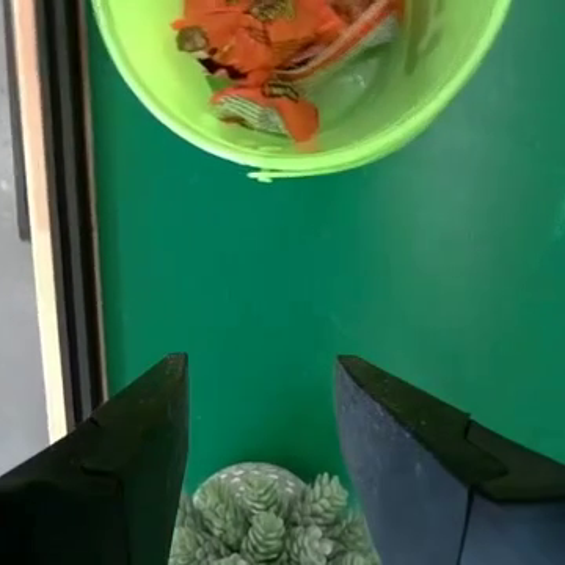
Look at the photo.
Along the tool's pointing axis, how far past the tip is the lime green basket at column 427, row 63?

14.6 centimetres

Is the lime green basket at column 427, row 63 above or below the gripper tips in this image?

above

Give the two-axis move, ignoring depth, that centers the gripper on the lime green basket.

8.1 centimetres right, 7.2 centimetres up

